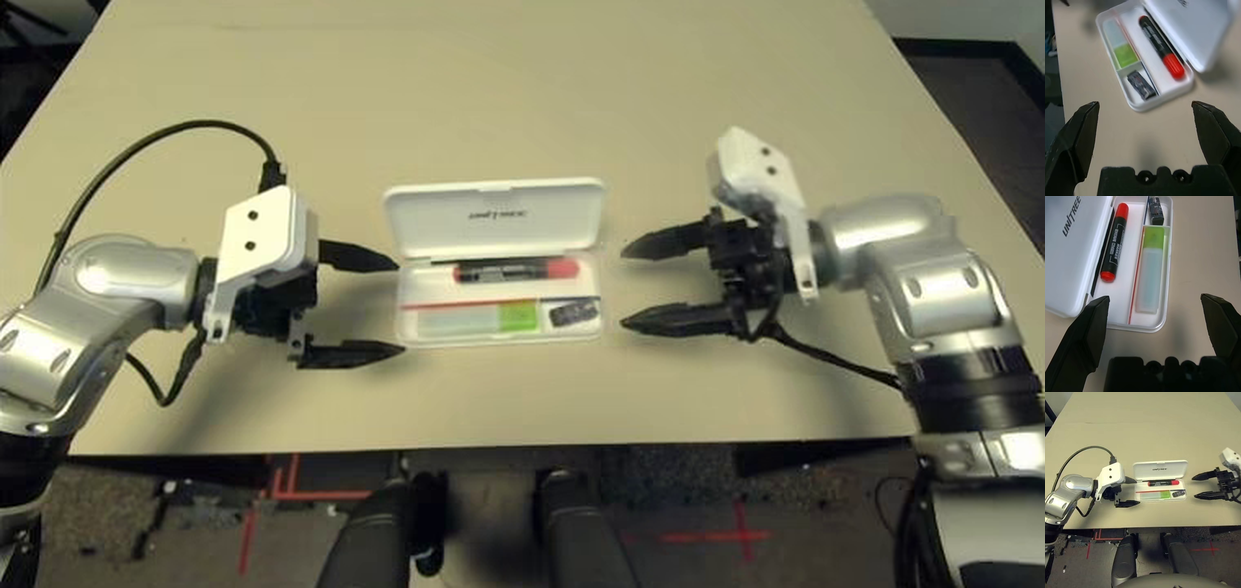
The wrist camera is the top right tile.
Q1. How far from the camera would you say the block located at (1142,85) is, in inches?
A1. 7.8 in

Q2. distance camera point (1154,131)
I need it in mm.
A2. 181 mm

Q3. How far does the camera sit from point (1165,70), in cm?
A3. 21.5 cm

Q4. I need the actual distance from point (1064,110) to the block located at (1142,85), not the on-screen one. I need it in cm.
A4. 11.3 cm

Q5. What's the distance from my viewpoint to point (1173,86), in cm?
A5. 20.2 cm

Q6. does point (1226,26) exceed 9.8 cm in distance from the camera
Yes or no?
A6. Yes

